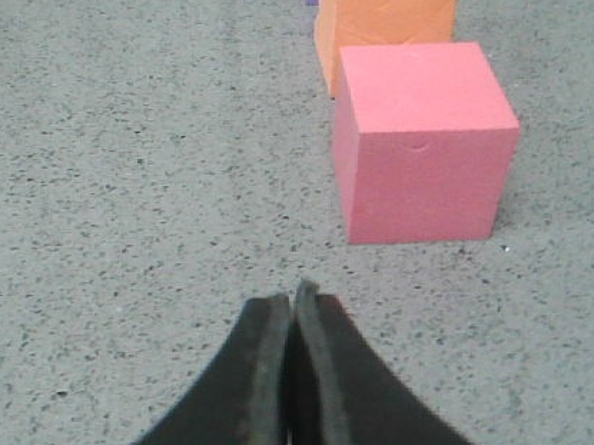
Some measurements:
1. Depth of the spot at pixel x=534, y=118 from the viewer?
35.7 cm.
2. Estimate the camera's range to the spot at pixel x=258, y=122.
35.2 cm.
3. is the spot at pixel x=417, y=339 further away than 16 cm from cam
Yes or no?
Yes.
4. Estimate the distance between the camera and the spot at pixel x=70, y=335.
26.0 cm.
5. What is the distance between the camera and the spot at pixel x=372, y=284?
27.8 cm.
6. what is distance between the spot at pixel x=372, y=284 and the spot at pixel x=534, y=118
14.3 cm.
